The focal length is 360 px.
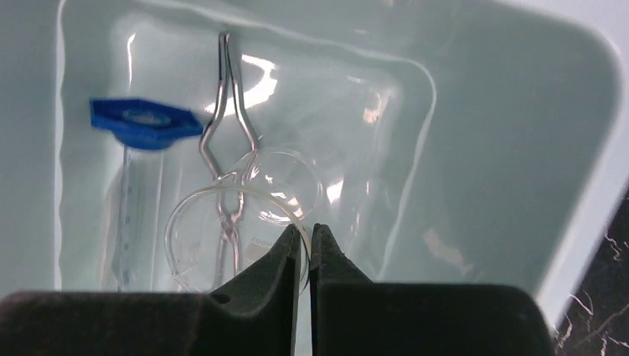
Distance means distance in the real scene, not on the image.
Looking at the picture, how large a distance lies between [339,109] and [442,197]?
88 mm

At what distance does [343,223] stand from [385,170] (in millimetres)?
48

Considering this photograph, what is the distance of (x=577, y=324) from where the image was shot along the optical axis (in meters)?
0.285

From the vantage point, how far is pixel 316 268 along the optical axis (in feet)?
0.309

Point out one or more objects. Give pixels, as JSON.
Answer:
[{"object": "springy wire metal clamp", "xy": [237, 96]}, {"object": "tiny clear glass flask", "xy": [196, 245]}]

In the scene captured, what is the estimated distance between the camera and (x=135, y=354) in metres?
0.030

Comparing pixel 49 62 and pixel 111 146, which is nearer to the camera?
pixel 49 62

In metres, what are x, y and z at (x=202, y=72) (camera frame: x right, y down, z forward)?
(-0.065, -0.061, 0.215)

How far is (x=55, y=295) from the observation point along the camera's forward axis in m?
0.034

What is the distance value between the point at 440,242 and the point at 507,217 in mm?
47

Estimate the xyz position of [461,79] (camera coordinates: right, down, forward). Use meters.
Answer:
(0.061, -0.041, 0.150)

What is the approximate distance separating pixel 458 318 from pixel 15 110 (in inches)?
7.33

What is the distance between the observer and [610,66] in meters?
0.083

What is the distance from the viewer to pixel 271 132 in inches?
8.90

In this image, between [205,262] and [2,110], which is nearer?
[2,110]

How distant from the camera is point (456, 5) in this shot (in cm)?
8.5

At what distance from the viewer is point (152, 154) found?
0.742 ft

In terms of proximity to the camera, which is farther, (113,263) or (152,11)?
(113,263)
